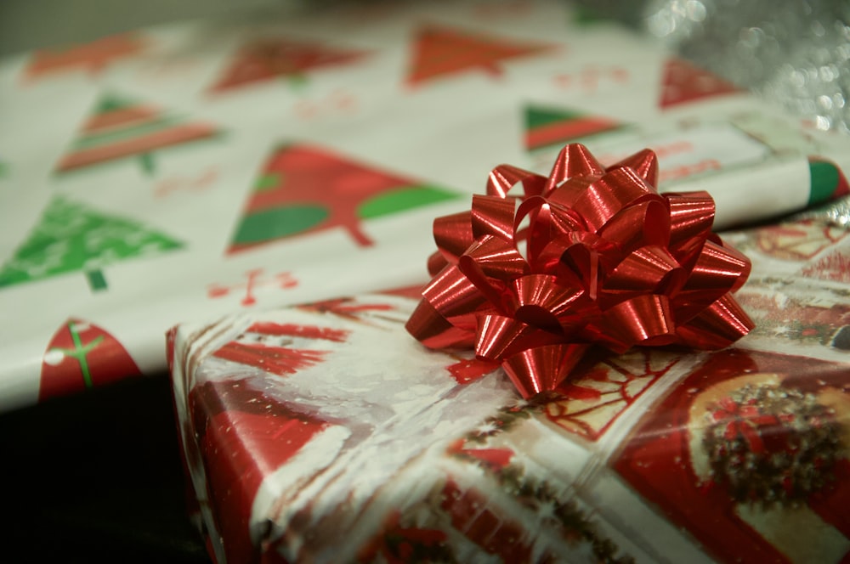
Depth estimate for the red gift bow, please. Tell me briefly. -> The depth is 275 millimetres.
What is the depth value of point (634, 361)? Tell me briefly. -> Maybe 283 millimetres.
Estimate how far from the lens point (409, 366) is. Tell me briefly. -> I'd say 291 millimetres.
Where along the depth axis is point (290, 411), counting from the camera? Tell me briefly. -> Looks like 281 millimetres.
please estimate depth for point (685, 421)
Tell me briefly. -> Somewhere near 268 millimetres.
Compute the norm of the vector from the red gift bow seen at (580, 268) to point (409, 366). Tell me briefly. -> About 48 millimetres, straight-line.
